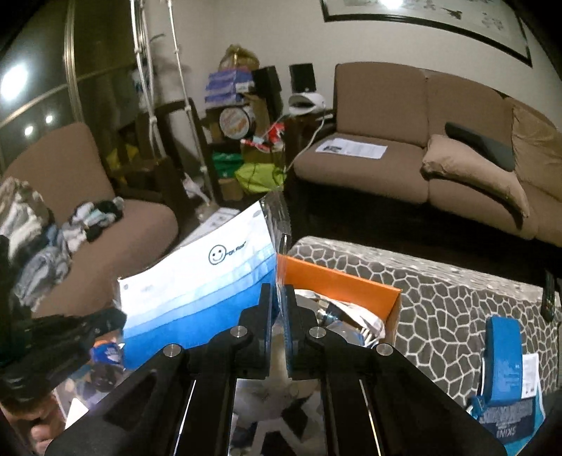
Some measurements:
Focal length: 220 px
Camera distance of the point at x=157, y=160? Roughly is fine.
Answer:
63 centimeters.
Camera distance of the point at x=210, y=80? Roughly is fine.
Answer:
129 centimeters.
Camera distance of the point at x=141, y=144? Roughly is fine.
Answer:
80 centimeters.
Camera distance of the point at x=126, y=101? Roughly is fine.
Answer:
82 centimeters.
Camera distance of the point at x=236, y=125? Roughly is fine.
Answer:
132 centimeters.
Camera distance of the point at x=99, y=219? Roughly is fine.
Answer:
61 centimeters.
